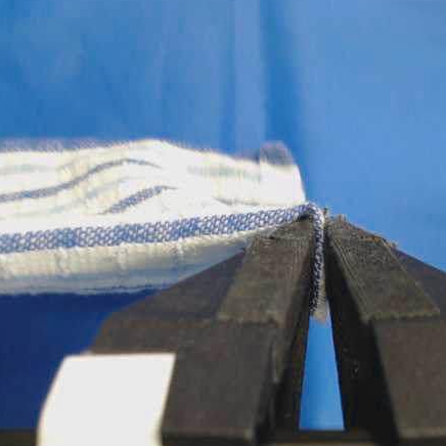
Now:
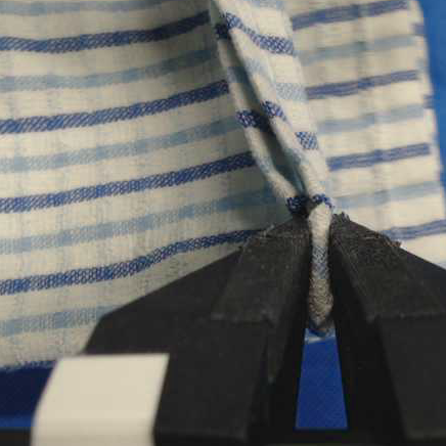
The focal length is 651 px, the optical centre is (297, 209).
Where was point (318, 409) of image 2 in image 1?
out of view
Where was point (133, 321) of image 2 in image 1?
on the gripper
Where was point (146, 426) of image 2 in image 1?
on the gripper
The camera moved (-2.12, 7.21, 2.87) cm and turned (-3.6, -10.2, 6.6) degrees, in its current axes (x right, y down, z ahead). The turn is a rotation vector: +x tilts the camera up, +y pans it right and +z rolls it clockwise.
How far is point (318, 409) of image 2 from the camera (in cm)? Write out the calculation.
In image 1: out of view, so can't triangulate
Estimated depth ≈ 18.5 cm
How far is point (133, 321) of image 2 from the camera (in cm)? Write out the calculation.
In image 1: it moves with the camera, so can't triangulate
Estimated depth ≈ 8.1 cm
